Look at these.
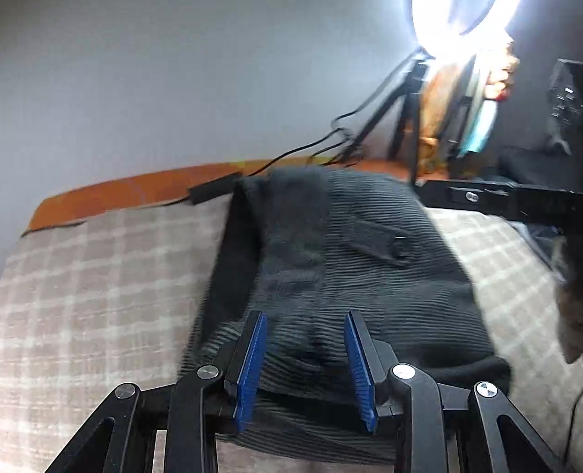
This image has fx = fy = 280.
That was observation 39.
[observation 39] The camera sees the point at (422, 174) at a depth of 44 centimetres.
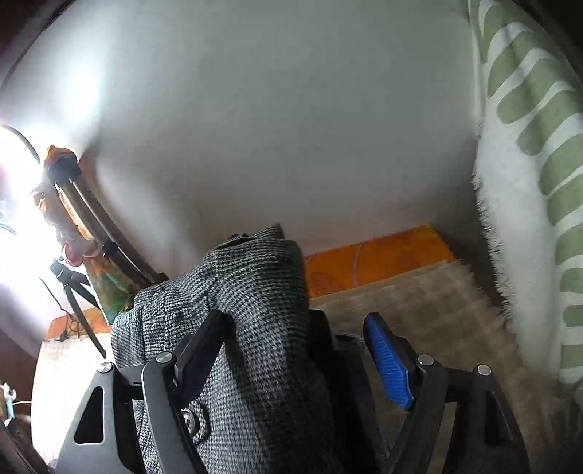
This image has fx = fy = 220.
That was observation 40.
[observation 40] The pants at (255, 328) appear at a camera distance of 9 centimetres.
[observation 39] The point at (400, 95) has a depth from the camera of 33 centimetres.
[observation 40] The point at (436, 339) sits 21 centimetres from the camera.
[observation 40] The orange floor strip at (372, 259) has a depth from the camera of 32 centimetres.
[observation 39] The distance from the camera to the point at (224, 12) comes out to 23 centimetres.
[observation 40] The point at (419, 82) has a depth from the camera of 16 centimetres.
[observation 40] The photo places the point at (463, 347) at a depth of 19 centimetres.
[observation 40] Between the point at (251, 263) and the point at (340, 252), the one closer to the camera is the point at (251, 263).
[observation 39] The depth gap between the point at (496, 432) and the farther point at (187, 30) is 19 centimetres.
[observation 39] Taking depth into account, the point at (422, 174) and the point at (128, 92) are 46 centimetres apart.
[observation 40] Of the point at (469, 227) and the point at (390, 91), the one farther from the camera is the point at (469, 227).
